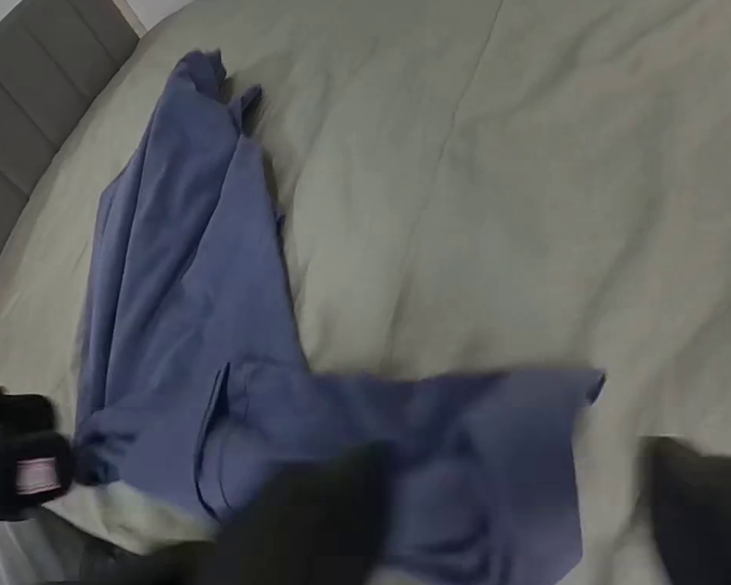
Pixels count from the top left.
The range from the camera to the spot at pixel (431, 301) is 9in.
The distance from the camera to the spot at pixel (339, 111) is 14in.
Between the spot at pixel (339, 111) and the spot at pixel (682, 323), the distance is 12in.
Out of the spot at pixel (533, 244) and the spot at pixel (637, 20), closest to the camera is the spot at pixel (533, 244).
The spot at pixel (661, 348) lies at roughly 7in from the camera.
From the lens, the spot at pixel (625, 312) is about 7in away.
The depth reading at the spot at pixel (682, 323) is 7in.
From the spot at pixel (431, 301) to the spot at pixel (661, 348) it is 5in.
